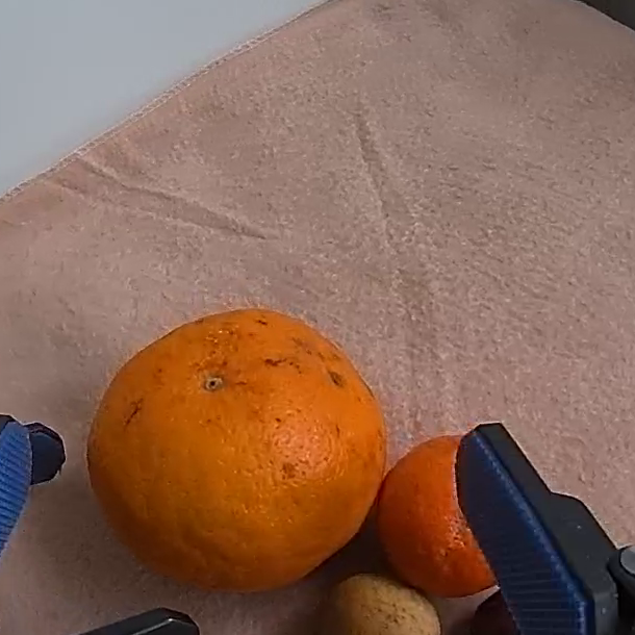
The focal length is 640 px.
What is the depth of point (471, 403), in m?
0.172
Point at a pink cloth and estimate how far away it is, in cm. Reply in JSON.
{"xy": [543, 227], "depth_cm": 19.8}
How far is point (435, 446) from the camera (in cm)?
14.4
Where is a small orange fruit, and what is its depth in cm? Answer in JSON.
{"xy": [428, 542], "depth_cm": 12.8}
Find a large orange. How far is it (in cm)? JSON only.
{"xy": [236, 443], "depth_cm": 12.9}
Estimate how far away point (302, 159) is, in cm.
24.1
